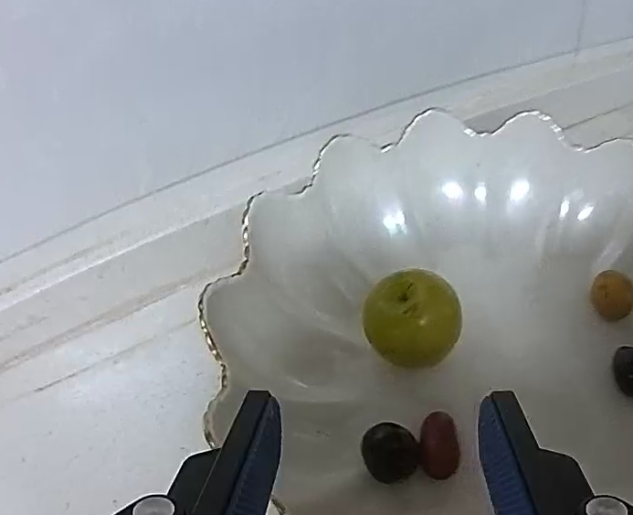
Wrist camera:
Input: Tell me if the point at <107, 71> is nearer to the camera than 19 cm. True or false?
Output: False
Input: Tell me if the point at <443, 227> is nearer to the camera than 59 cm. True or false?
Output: True
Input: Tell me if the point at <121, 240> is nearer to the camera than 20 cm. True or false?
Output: False
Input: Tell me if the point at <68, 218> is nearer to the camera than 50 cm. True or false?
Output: True
